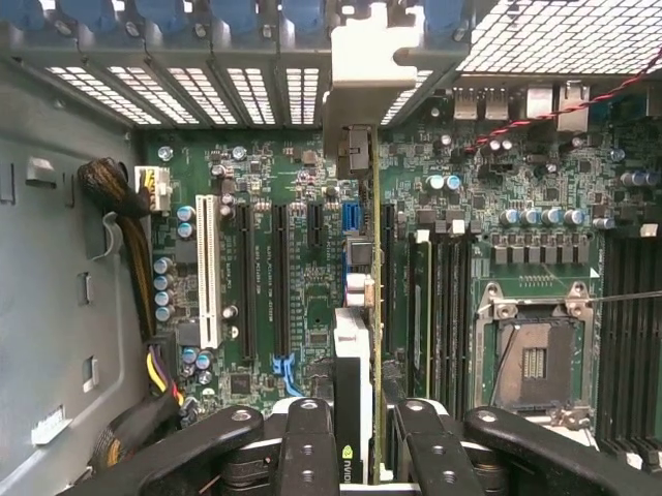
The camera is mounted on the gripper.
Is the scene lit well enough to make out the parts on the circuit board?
Yes, the scene is lit well enough to make out the slots and other parts on the board.
How far from the camera would you say the spot at (583, 441) is, in centimeters?
24.5
What's the z-distance of the open processor socket at (533, 357) from the camera, in centimeters?
25.2
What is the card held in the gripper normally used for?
It is a graphics card, normally used to process and output images or speed up computing.
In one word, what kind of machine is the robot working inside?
Computer
From this vantage point, how far off is the spot at (334, 470), in centimeters?
7.6
the depth at the gpu at (354, 352), in centimeters?
12.5
